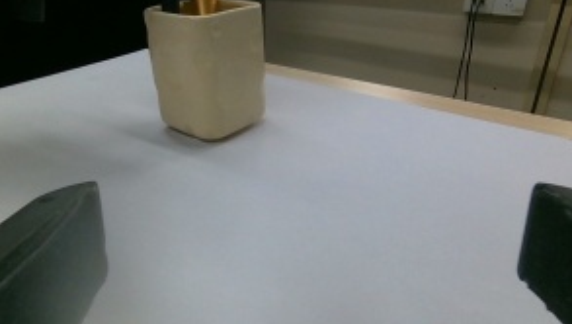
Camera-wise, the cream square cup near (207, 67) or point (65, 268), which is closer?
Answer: That's point (65, 268).
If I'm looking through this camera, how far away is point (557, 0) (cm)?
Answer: 122.2 centimeters.
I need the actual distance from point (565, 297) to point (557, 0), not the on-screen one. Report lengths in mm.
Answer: roughly 1431 millimeters
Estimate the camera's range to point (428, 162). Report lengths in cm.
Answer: Point (428, 162) sits about 33.5 centimeters away.
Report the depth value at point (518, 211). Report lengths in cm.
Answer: Approximately 27.6 centimeters.
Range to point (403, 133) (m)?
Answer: Around 0.384 meters.
